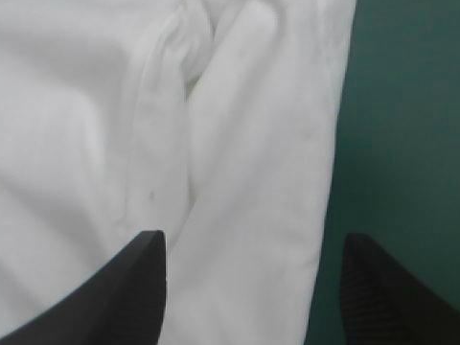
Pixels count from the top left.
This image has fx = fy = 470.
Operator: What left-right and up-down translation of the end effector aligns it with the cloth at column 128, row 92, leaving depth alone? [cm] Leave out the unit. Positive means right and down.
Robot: (-5.5, -1.9)
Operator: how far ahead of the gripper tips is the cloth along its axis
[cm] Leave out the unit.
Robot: 10.3
